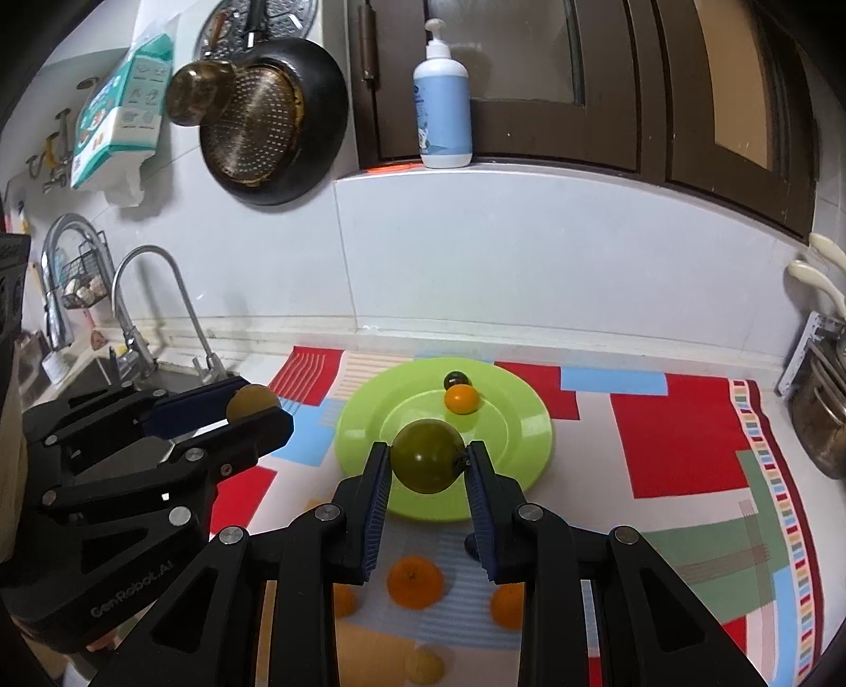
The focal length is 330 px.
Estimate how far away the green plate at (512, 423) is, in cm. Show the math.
Actual size ≈ 22.0 cm
Edge pixels: (342, 411), (551, 429)
Size in pixels = √((551 − 342)² + (429 − 411)²) = 210 px
Depth = focal length × actual size ÷ size in pixels = 330 × 22.0 ÷ 210 = 34.6 cm
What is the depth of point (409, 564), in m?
0.197
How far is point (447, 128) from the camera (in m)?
0.276
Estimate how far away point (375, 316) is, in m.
0.427
